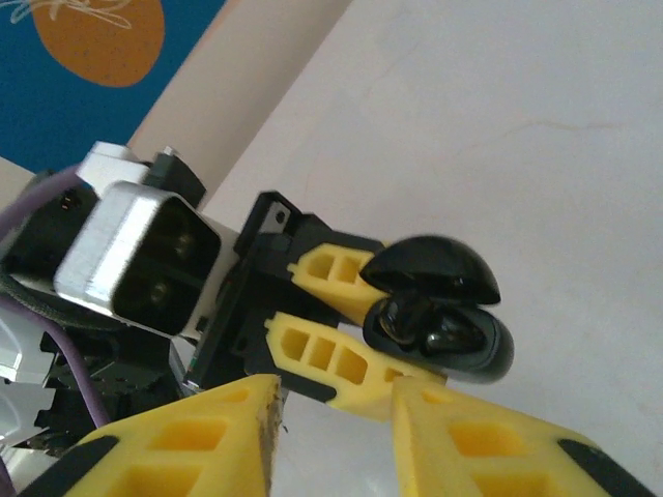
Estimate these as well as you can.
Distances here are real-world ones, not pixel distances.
The straight-line distance between the point at <482, 91> and the point at <311, 308> is three hundred thirteen millimetres.
The Euclidean distance from the point at <167, 132> to the point at <472, 421> measures six hundred fifty-nine millimetres.
Between the point at <596, 250> and the point at <167, 132>, the one that comes first in depth is the point at <596, 250>.
Of the point at <151, 156> and the point at <275, 241>, the one sitting further away is the point at <151, 156>.
Between the point at <151, 156> and the point at <275, 241>, the distance is five hundred forty-two millimetres.
The point at <311, 308> appears at a camera distance of one hundred eighty-three millimetres.
Measured from the camera, the point at <482, 91> is three hundred eighty-eight millimetres away.
The range from the camera to the point at <472, 421> is seventy millimetres.
